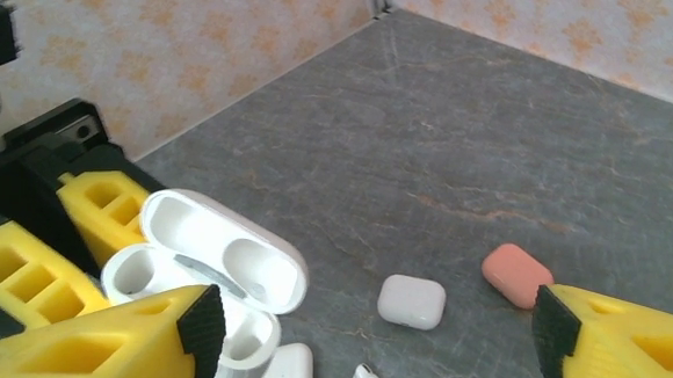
Operator: Which vertical edge of the picture, left or right, is nearest to the rounded white plastic charging case at [202, 242]?
Robot: left
Operator: Hit the rounded white plastic charging case at [202, 242] from its right side, as seen in the image: would it move toward the picture's middle?
Robot: no
